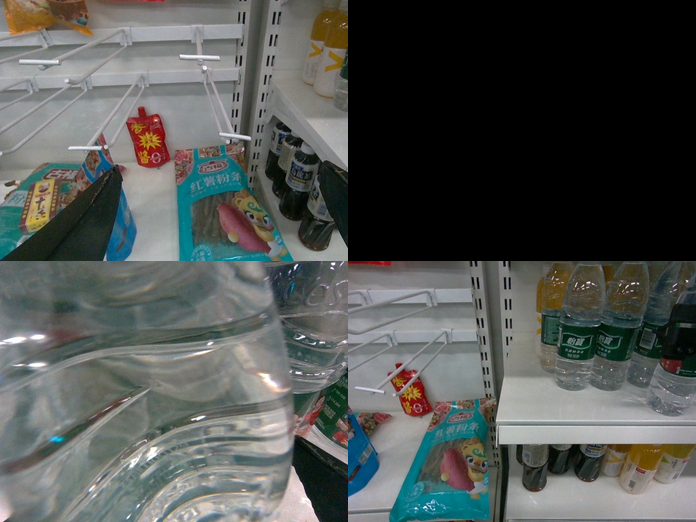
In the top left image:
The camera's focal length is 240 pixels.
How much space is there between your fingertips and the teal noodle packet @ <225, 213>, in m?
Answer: 0.417 metres
